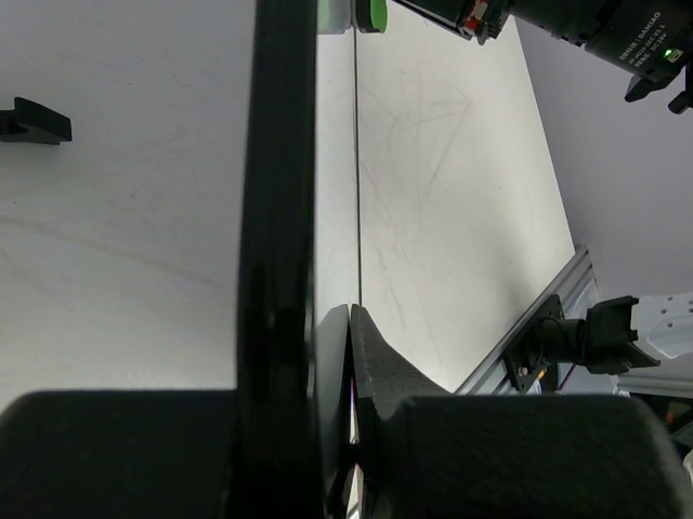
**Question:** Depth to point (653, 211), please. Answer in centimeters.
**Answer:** Approximately 73.8 centimeters.

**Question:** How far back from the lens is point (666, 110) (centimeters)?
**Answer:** Approximately 67.9 centimeters.

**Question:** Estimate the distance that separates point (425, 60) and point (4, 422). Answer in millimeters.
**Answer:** Looks like 552 millimeters.

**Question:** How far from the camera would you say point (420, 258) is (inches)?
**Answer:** Depth: 18.0 inches.

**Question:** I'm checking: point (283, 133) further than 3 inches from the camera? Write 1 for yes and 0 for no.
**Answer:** 0

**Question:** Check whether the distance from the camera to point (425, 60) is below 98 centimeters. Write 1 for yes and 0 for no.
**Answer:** 1

